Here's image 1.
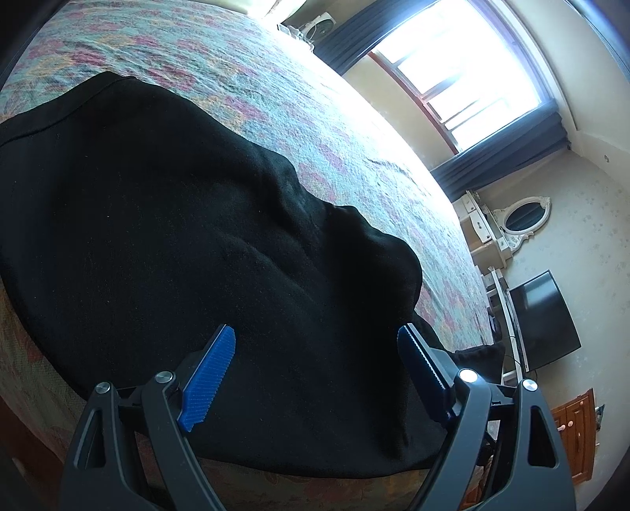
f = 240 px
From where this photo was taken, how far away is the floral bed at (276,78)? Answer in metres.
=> About 0.404 m.
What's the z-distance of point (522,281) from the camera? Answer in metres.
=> About 1.776 m.
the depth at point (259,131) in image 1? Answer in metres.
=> About 0.261 m.
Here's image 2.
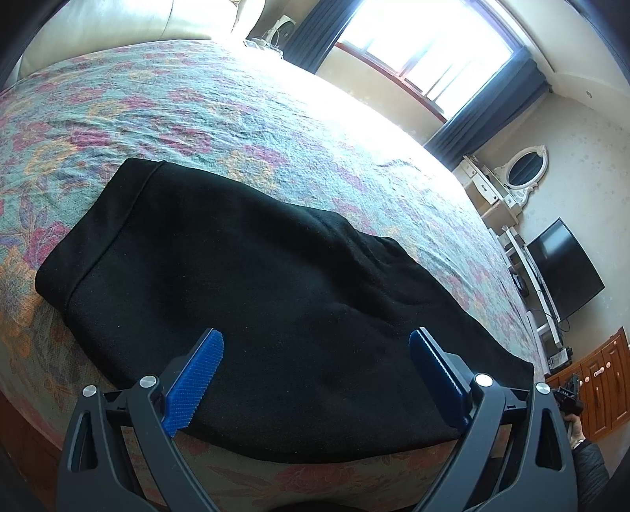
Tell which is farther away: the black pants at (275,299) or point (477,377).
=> The black pants at (275,299).
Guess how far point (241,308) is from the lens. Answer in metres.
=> About 0.142 m.
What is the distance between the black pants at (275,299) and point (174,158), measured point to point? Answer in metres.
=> About 0.195 m.
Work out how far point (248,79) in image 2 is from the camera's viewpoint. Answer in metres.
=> About 0.504 m.
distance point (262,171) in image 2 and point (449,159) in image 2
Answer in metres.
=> About 3.263 m.
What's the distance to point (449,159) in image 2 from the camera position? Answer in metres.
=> About 2.642 m.
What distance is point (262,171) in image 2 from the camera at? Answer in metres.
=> About 0.281 m.
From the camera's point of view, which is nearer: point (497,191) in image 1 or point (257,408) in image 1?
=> Point (257,408) in image 1.
